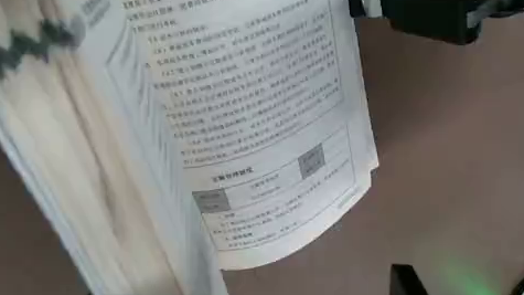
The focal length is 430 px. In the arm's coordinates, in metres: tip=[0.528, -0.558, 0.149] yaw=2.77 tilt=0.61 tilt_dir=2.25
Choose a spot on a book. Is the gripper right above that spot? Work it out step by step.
Book: pixel (162, 75)
Spot straight below the gripper: (178, 153)
Error right in the picture ≈ 0.000 m
Error up in the picture ≈ 0.042 m
Picture right, in the arm's axes = (cos(yaw), sin(yaw)) = (cos(2.77), sin(2.77)) = (-0.932, 0.363)
Picture up, in the arm's axes = (-sin(yaw), cos(yaw)) = (-0.363, -0.932)
Move = error right × picture right + error up × picture up = 0.000 × (-0.932, 0.363) + 0.042 × (-0.363, -0.932) = (-0.015, -0.039) m
New position = tip + move = (0.528, -0.558) + (-0.015, -0.039) = (0.513, -0.597) m
Length of the move = √((-0.015)² + (-0.039)²) = 0.042 m
Lined up (within 0.02 m)? 0.042 ≥ 0.02, so no
